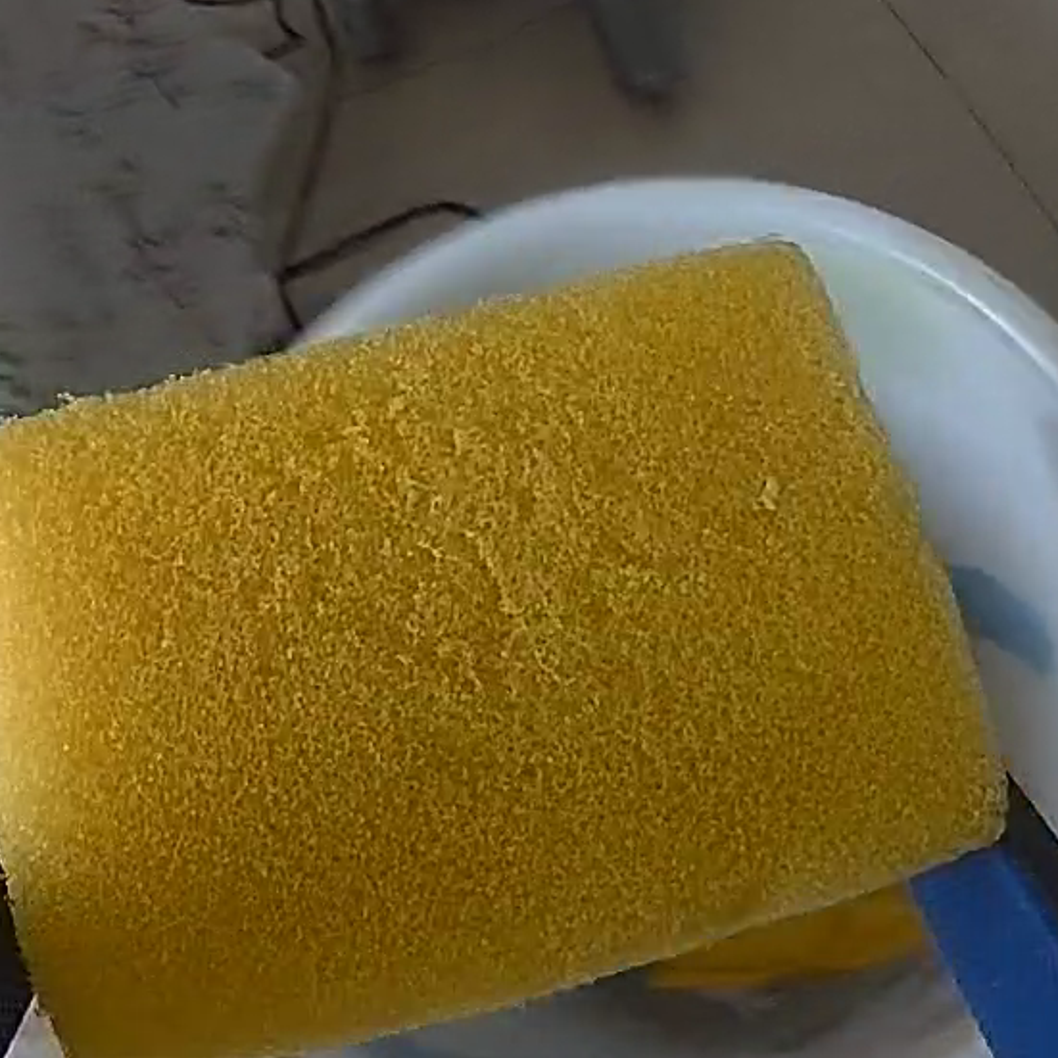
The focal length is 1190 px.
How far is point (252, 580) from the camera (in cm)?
9.5
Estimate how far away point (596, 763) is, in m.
0.09
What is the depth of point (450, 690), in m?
0.09
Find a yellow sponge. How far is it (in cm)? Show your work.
Position in the image: (507, 651)
Opposite edges: (383, 332), (541, 992)
Span in pixels = √((541 - 383)² + (992 - 332)²) = 679 px
True span ≈ 5.7 cm
Distance from the camera = focal length · true span / span in pixels = 1190 · 5.7 / 679 = 10.0 cm
